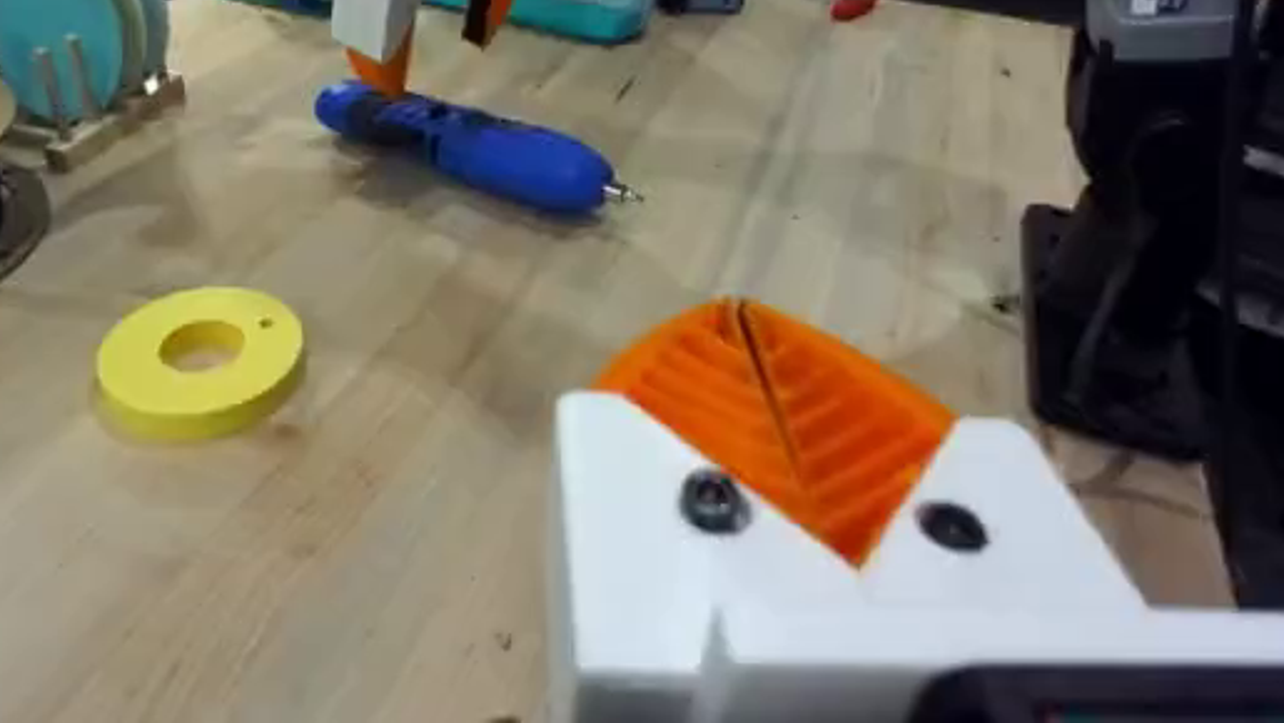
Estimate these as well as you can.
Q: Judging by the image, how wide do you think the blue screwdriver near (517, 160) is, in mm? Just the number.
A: 41
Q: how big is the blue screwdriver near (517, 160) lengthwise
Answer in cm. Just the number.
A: 21.7
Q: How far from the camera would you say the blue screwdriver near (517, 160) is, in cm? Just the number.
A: 51.8
